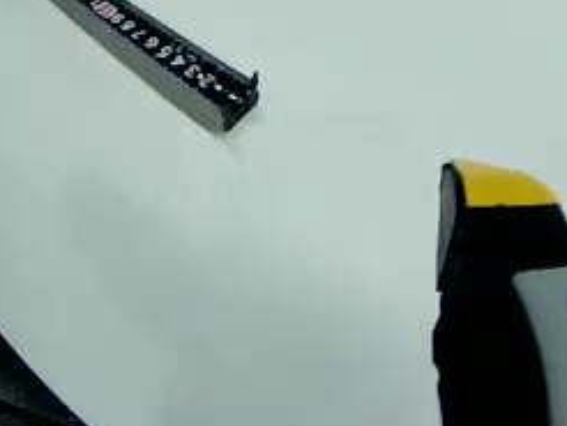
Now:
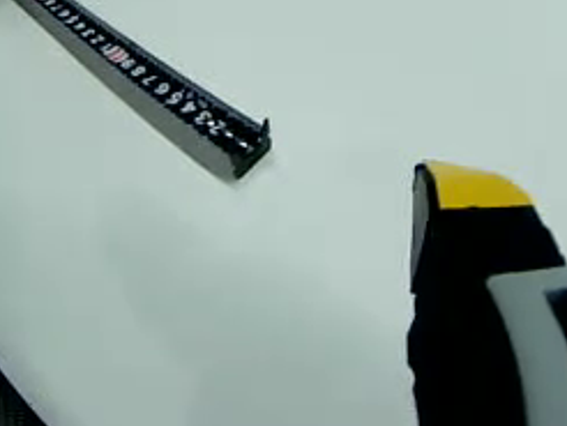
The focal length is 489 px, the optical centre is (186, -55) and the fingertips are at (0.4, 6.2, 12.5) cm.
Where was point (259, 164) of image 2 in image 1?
[248, 116]
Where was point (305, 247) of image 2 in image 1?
[297, 202]
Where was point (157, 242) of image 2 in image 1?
[149, 196]
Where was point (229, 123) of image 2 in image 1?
[218, 76]
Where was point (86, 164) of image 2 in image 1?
[76, 118]
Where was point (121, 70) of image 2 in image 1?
[110, 24]
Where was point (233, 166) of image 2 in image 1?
[223, 118]
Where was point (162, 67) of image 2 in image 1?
[151, 22]
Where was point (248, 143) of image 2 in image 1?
[238, 96]
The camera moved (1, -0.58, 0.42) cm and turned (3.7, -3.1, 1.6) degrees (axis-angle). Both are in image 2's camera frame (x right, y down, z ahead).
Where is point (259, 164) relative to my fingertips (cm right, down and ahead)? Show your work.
In image 1: (248, 116)
Lens distortion: too large to triangulate
Depth ~ 20.9 cm
Right of the camera ~ 3.4 cm
Down from the camera ~ 10.2 cm
Offset = (right, down, depth) - fingertips = (3.4, 10.2, 20.9) - (0.4, 6.2, 12.5) = (3.0, 4.0, 8.4) cm
Between the fingers? no
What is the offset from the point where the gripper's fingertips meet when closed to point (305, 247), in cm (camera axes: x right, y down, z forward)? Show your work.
In image 1: (297, 202)
Lens distortion: too large to triangulate
Depth ~ 17.0 cm
Right of the camera ~ 4.9 cm
Down from the camera ~ 12.5 cm
Offset = (right, down, depth) - fingertips = (4.9, 12.5, 17.0) - (0.4, 6.2, 12.5) = (4.5, 6.3, 4.5) cm
Between the fingers? no
